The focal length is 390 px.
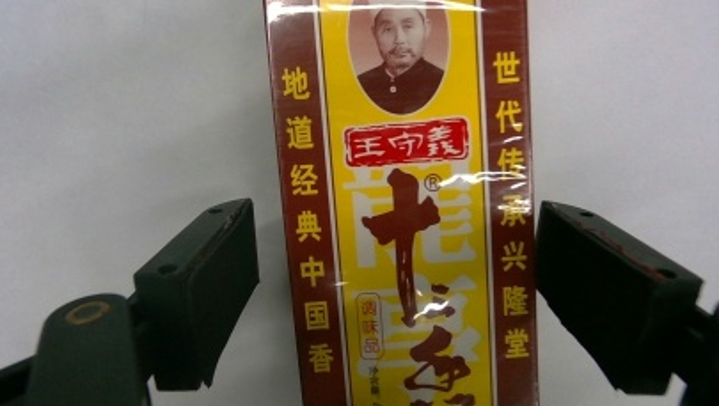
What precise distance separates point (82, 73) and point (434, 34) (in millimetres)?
105

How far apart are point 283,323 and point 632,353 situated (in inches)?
3.61

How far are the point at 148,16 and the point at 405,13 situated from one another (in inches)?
3.24

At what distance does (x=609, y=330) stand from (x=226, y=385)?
0.361 ft

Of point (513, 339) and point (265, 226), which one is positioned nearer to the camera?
point (513, 339)

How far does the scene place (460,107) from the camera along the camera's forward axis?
0.07 m

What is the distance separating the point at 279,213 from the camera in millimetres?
117

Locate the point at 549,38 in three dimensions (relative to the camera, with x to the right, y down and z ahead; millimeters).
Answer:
(55, -48, 111)

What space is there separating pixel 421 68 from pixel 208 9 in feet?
0.24

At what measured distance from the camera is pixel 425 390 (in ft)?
0.27

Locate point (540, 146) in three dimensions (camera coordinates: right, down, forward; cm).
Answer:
(5.4, -1.7, 11.4)

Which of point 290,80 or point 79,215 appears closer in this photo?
point 290,80

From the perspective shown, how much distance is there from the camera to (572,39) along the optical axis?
111mm

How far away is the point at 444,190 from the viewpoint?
0.08m

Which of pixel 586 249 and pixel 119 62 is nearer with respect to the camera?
pixel 586 249

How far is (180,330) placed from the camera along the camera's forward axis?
0.201ft

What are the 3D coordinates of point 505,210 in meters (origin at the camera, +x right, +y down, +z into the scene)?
(0.029, 0.001, 0.077)

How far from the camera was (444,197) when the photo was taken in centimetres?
7.7

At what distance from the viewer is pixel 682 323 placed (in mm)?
61

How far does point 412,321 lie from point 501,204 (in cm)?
3.0

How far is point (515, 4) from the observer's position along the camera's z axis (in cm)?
7.1
